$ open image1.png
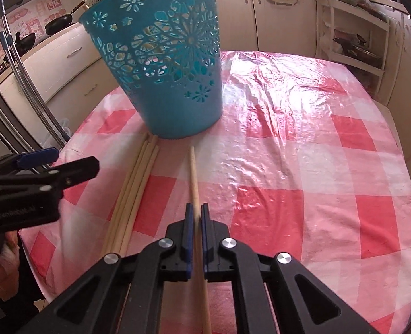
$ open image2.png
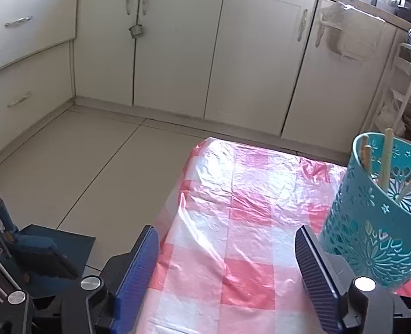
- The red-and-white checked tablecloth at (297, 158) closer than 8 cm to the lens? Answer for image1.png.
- Nope
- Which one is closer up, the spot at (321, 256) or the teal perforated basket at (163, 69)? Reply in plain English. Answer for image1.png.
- In the comparison between the spot at (321, 256) and the teal perforated basket at (163, 69), the closer to the camera is the spot at (321, 256).
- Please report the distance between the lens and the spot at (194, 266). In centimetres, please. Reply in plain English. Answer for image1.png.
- The spot at (194, 266) is at a depth of 10.7 cm.
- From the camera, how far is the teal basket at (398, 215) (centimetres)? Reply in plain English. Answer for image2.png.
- Along the camera's viewing axis, the teal basket at (398, 215) is 14.0 cm out.
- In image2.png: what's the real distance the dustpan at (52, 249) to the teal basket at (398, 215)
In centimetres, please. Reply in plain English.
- distance from the dustpan at (52, 249) to the teal basket at (398, 215) is roughly 54.3 cm
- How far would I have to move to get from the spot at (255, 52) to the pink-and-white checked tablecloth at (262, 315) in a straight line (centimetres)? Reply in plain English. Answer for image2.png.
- Taking depth into account, the spot at (255, 52) and the pink-and-white checked tablecloth at (262, 315) are 102.7 cm apart.
